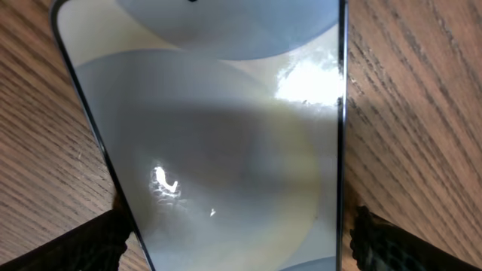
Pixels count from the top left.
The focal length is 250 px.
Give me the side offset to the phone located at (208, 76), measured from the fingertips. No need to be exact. 1 centimeter left
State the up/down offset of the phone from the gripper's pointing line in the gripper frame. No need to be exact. 6 centimeters up
